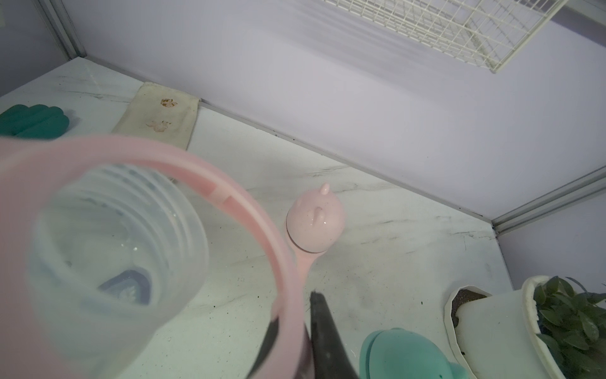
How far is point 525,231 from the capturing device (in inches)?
21.48

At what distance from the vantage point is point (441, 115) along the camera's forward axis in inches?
17.18

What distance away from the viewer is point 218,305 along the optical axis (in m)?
0.314

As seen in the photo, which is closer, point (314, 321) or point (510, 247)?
point (314, 321)

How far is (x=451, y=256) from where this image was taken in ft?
1.578

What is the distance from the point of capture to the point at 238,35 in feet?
1.368

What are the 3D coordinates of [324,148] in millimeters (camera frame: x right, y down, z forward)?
(68, -90, 567)

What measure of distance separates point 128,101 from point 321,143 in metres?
0.449

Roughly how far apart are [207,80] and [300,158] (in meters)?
0.280

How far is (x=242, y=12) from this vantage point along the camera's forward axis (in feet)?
1.271

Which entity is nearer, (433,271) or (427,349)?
(427,349)

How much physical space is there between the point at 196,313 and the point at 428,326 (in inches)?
15.48

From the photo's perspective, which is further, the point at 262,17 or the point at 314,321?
the point at 262,17

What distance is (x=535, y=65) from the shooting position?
345 mm

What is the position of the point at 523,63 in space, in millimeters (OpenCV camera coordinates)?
(367, -186, 346)

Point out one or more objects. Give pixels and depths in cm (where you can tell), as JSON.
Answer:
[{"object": "capped pink bottle", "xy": [314, 222], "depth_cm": 22.6}, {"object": "pink two-handled ring", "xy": [229, 196]}, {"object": "mint cap", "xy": [403, 354], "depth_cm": 18.8}]

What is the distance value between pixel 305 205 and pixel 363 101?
0.315m

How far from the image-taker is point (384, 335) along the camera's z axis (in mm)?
217
